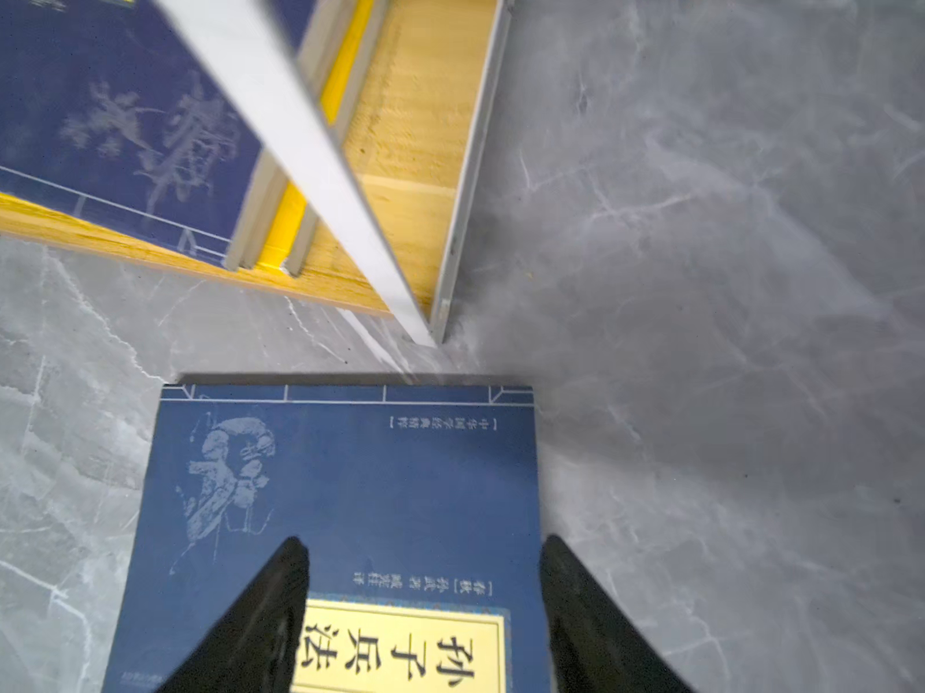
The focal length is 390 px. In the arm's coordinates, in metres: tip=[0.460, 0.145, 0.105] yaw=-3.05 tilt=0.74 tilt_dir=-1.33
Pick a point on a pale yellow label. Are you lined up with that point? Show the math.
Pale yellow label: at (372, 648)
Going straight down, the gripper lands at: (438, 509)
Offset right in the picture ≈ -0.027 m
Offset up in the picture ≈ -0.048 m
Picture right, in the arm's axes = (cos(yaw), sin(yaw)) = (cos(-3.05), sin(-3.05)) = (-0.996, -0.091)
Picture up, in the arm's axes = (-sin(yaw), cos(yaw)) = (0.091, -0.996)
Move = offset right · picture right + offset up · picture up = -0.027 · (-0.996, -0.091) + (-0.048) · (0.091, -0.996) = (0.023, 0.050) m
New position = tip + move = (0.460, 0.145) + (0.023, 0.050) = (0.483, 0.195) m
Distance to move = √(0.023² + 0.050²) = 0.055 m
Lined up (within 0.02 m)? 0.055 ≥ 0.02, so no
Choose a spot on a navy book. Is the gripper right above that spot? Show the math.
Navy book: at (395, 474)
Going straight down, the gripper lands at: (438, 509)
Offset right in the picture ≈ -0.019 m
Offset up in the picture ≈ 0.013 m
Picture right, in the arm's axes = (cos(yaw), sin(yaw)) = (cos(-3.05), sin(-3.05)) = (-0.996, -0.091)
Picture up, in the arm's axes = (-sin(yaw), cos(yaw)) = (0.091, -0.996)
Move = offset right · picture right + offset up · picture up = -0.019 · (-0.996, -0.091) + 0.013 · (0.091, -0.996) = (0.020, -0.011) m
New position = tip + move = (0.460, 0.145) + (0.020, -0.011) = (0.480, 0.134) m
Distance to move = √(0.020² + (-0.011)²) = 0.023 m
Lined up (within 0.02 m)? 0.023 ≥ 0.02, so no
